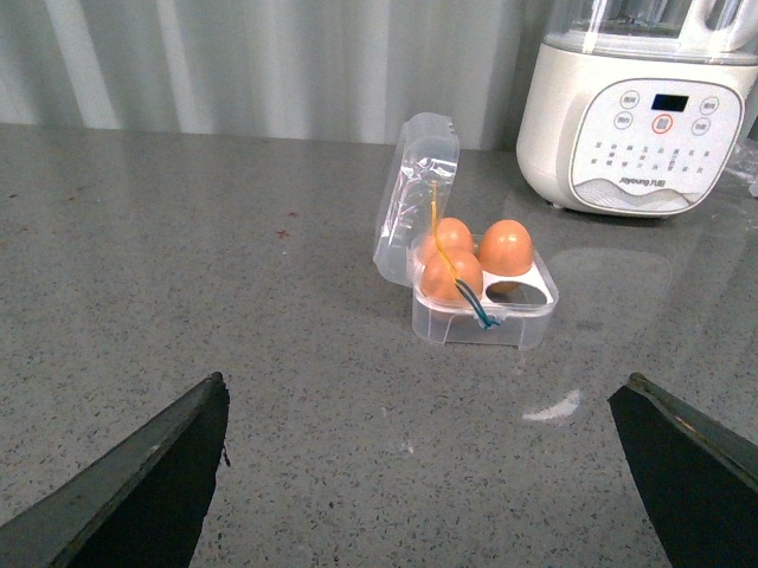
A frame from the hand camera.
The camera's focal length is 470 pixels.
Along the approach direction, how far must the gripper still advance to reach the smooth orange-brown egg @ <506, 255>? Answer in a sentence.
Counting only the direction the gripper points, the smooth orange-brown egg @ <506, 255> is ahead of the jaw tips by 23.7 cm.
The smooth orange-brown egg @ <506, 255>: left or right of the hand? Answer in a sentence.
Aligning the TCP with the smooth orange-brown egg @ <506, 255> requires a shift to the right.
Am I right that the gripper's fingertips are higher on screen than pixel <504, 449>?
Yes.
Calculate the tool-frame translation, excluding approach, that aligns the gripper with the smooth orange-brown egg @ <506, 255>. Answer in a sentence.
The gripper should go 8.6 cm to the right and 8.2 cm down.
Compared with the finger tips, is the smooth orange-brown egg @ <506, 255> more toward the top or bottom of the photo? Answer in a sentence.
The smooth orange-brown egg @ <506, 255> is nearer the top of the photo than the finger tips.
